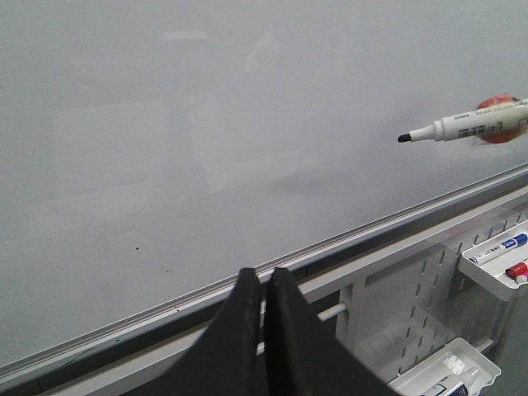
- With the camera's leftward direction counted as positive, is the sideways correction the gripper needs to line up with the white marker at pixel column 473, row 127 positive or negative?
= negative
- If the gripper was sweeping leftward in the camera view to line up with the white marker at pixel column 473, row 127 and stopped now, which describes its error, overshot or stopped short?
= overshot
